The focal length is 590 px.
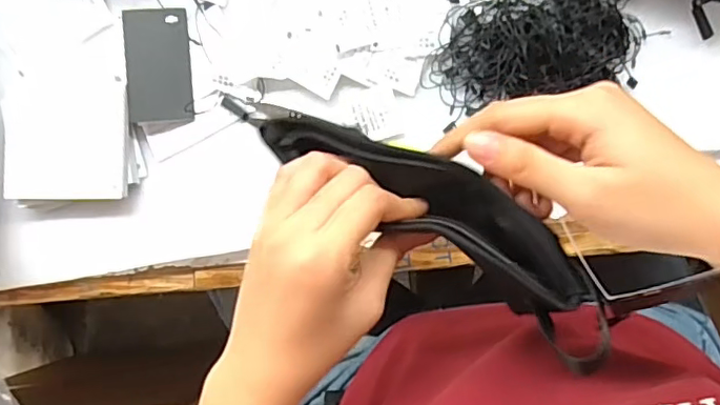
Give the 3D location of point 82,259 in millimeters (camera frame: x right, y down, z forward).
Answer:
(-231, 47, 492)

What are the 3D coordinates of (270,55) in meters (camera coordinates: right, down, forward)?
(-0.069, -0.114, 0.460)

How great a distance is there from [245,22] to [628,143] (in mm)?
324

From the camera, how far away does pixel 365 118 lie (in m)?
0.448

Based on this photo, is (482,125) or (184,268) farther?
(184,268)

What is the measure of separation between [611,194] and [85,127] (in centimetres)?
40.9

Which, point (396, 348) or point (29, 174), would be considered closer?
point (396, 348)

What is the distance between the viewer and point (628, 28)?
416mm

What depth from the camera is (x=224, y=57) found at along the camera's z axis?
47.2 cm

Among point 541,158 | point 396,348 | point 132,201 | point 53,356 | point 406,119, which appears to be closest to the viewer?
point 541,158

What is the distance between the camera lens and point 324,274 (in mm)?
261

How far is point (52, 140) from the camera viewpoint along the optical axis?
482mm

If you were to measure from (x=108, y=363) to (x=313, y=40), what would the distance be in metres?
1.049

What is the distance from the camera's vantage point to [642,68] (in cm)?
41.8

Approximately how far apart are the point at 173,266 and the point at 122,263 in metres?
0.044

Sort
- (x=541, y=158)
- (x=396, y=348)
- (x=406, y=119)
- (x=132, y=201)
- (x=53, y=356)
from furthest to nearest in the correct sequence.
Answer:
1. (x=53, y=356)
2. (x=132, y=201)
3. (x=406, y=119)
4. (x=396, y=348)
5. (x=541, y=158)

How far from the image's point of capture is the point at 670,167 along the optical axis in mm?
244

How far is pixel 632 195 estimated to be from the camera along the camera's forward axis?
24.4 centimetres

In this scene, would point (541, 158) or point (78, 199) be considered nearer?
point (541, 158)

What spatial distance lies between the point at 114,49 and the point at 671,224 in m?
0.445

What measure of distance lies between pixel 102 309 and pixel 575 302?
129.0 cm

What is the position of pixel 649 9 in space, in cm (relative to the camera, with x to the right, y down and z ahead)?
(20.6, -13.7, 42.0)

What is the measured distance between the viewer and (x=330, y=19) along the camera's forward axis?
0.450 metres
